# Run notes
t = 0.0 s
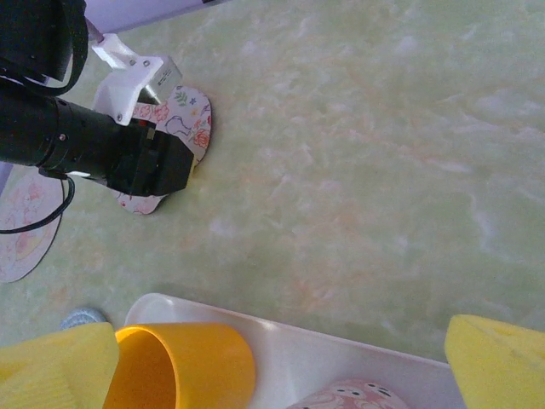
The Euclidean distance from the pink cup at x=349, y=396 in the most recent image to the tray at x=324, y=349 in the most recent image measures 7 centimetres.
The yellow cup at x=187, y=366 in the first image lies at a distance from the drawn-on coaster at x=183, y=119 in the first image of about 30 centimetres.
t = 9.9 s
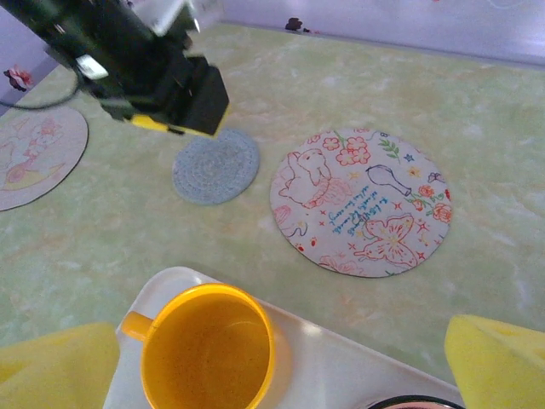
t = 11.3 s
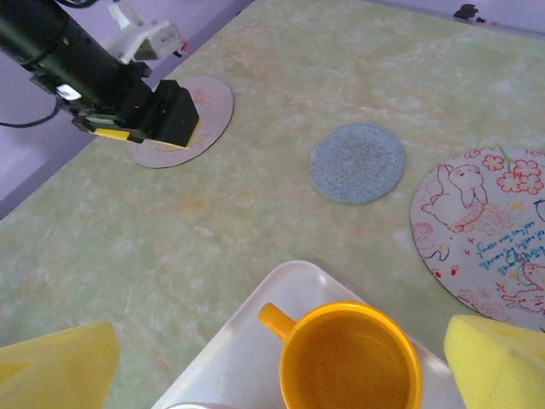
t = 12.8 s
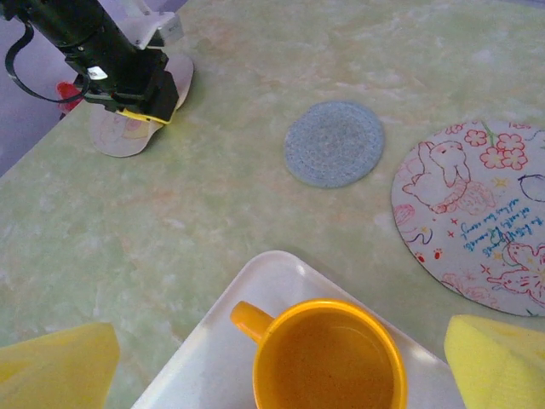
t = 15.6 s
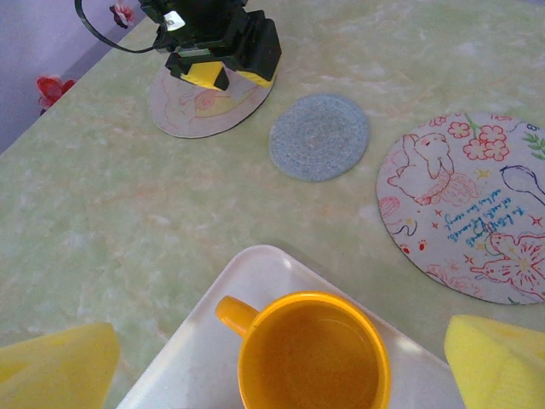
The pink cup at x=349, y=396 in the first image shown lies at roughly 18 centimetres from the camera.
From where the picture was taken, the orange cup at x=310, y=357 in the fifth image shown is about 26 centimetres away.
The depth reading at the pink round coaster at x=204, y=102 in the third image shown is 50 centimetres.
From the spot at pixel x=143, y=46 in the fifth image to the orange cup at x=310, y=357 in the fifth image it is 49 centimetres.
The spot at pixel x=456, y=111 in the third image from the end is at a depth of 37 centimetres.
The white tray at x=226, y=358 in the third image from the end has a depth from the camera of 31 centimetres.
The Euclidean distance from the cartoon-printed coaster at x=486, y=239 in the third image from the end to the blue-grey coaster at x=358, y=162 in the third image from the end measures 15 centimetres.
